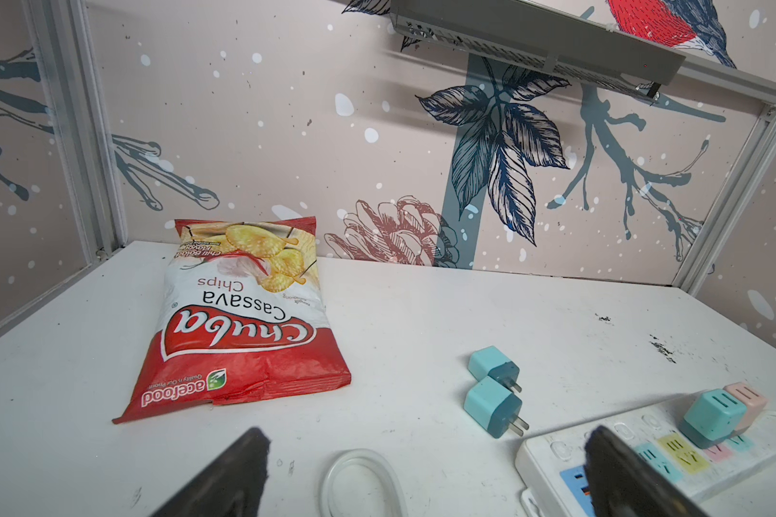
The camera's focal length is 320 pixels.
If the pink plug located at (755, 401) started tipping sideways toward the teal plug located at (492, 405), which side of the pink plug located at (755, 401), right or left as the camera sees it, would need a brace?
left

Would a block dropped immediately to the image-right of the white power strip crowd the space between the white power strip and the teal plug located at (492, 405)?
no

To push the white power strip off the nearer of the photo's left and right edges, which side of it do I poke, left or right?
left

